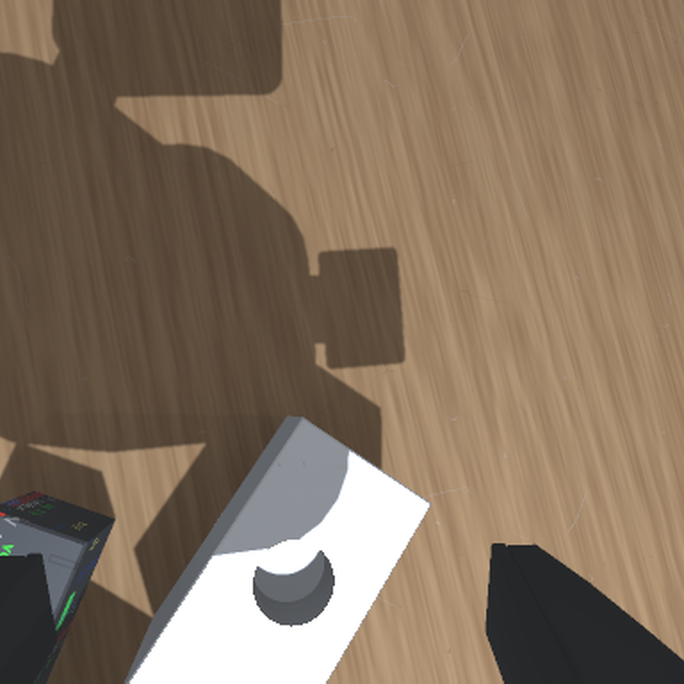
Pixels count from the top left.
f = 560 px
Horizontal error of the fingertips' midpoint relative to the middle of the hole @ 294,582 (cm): 1.6
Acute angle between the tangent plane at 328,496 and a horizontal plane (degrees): 0
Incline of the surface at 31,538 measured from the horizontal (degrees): 1
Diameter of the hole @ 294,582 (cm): 2.1
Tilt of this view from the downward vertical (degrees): 12
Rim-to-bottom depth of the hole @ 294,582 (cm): 1.8
